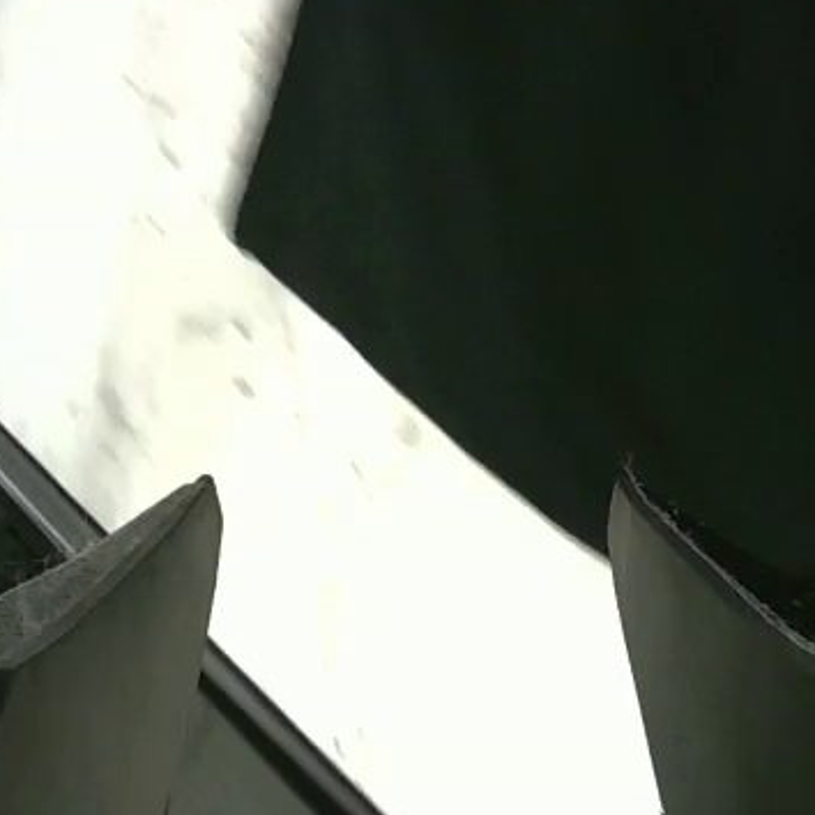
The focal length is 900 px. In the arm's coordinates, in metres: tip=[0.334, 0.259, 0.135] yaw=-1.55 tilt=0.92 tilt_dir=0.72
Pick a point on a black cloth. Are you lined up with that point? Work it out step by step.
Black cloth: pixel (712, 157)
Spot straight below the gripper: (714, 381)
Gap right in the image ≈ -0.003 m
Gap up in the image ≈ 0.058 m
Image right, in the arm's axes = (cos(yaw), sin(yaw)) = (cos(-1.55), sin(-1.55)) = (0.021, -1.000)
Image up, in the arm's axes = (-sin(yaw), cos(yaw)) = (1.000, 0.021)
Move = gap right * image right + gap up * image up = -0.003 * (0.021, -1.000) + 0.058 * (1.000, 0.021) = (0.058, 0.004) m
Goal = tip + move = (0.334, 0.259) + (0.058, 0.004) = (0.392, 0.263) m
Length of the move = sqrt(0.058^2 + 0.004^2) = 0.058 m
Lined up (within 0.02 m)? 0.058 >= 0.02, so no
